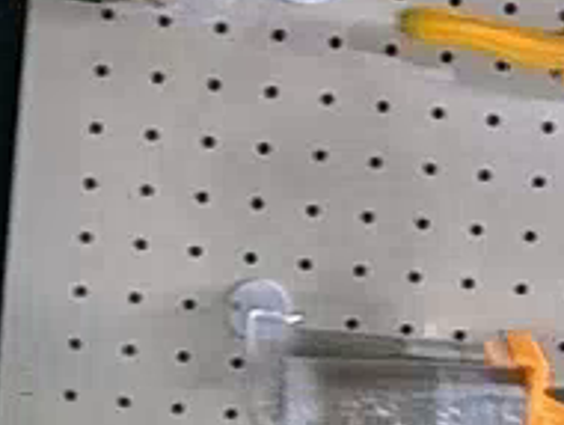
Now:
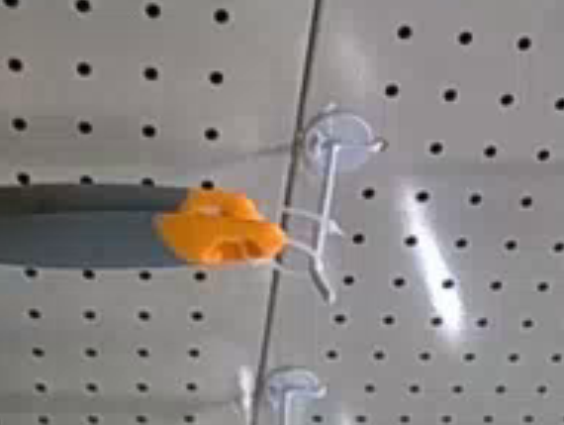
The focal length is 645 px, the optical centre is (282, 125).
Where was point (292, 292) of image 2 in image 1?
out of view
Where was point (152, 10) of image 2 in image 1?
out of view
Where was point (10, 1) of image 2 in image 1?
[526, 238]
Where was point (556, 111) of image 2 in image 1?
out of view
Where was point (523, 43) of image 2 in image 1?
out of view
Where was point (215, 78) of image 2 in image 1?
out of view
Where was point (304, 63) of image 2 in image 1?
out of view
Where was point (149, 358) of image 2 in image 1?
out of view
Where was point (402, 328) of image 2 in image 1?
out of view
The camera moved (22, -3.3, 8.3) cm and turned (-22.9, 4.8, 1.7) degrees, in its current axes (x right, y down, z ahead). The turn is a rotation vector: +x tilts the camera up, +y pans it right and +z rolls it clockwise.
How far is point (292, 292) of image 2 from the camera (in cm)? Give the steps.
In image 1: out of view, so can't triangulate
Estimated depth ~ 36.8 cm
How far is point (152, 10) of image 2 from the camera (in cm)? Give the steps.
In image 1: out of view, so can't triangulate
Estimated depth ~ 28.5 cm
